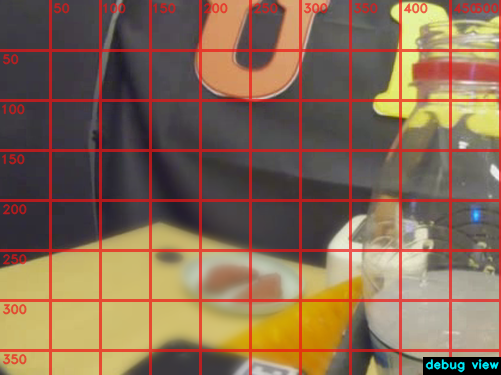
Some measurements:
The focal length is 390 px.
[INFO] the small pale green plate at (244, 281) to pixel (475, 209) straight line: 23.1 in
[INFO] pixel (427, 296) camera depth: 3.7 in
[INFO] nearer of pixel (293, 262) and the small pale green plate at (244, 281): The small pale green plate at (244, 281)
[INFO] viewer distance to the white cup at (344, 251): 17.8 in
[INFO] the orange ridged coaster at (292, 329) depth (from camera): 4.6 in
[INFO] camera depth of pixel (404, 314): 3.8 in
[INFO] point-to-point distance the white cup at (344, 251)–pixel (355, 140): 15.3 in
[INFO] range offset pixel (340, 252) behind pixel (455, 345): 14.3 in
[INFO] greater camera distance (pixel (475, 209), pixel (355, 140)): Pixel (355, 140)
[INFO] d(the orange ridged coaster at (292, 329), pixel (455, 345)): 1.9 in
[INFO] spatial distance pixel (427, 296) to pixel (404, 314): 0.4 in
